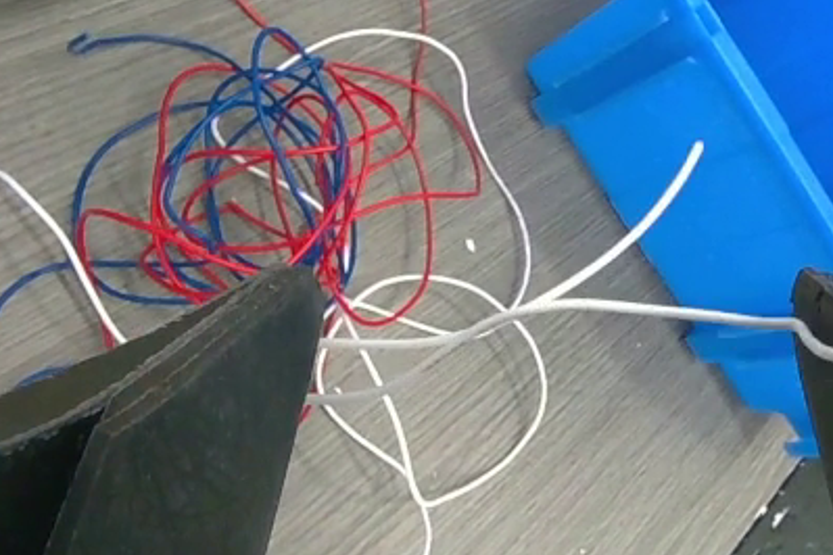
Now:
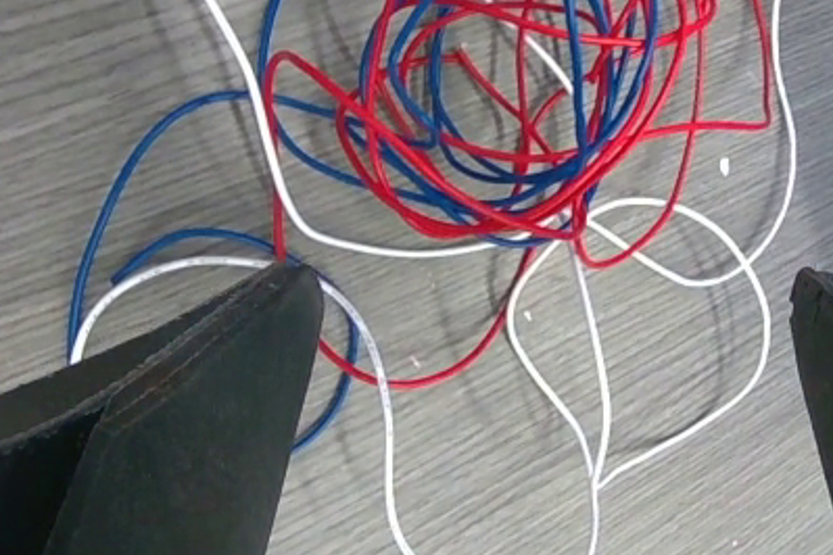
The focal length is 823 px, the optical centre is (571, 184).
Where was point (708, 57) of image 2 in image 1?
[431, 168]
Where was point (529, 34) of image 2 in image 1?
[284, 181]
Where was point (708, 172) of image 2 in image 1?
[458, 252]
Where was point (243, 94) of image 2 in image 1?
[66, 264]
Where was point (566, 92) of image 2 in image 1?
[324, 216]
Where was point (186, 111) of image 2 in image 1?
[22, 285]
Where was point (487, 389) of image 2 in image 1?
[319, 457]
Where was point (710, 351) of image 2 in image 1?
[505, 391]
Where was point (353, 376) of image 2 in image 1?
hidden
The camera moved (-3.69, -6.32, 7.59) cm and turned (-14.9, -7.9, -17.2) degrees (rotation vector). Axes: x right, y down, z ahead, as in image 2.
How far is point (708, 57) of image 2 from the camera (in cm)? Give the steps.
Match in image 1: (431, 168)
Lens distortion: small
Corrected for the turn = (431, 168) rotated by (14.9, 7.9, 17.2) degrees = (585, -73)
Shift in y = -73 - 57 = -130 px
Pixels from centre = -73 - 184 = -257 px
Depth = (focal length × move down - pixels from centre × move ahead) / shift = (823 × (-6.32) - (-257) × 7.59) / (-130) = (-5201.36 - (-1950.63)) / (-130) = -3250.73 / (-130) = 25.0 cm
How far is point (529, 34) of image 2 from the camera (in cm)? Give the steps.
Match in image 1: (284, 181)
Lens distortion: small
Corrected for the turn = (284, 181) rotated by (14.9, 7.9, 17.2) degrees = (441, -101)
Shift in y = -101 - 34 = -135 px
Pixels from centre = -101 - 184 = -285 px
Depth = (focal length × move down - pixels from centre × move ahead) / shift = (823 × (-6.32) - (-285) × 7.59) / (-135) = (-5201.36 - (-2163.15)) / (-135) = -3038.21 / (-135) = 22.5 cm
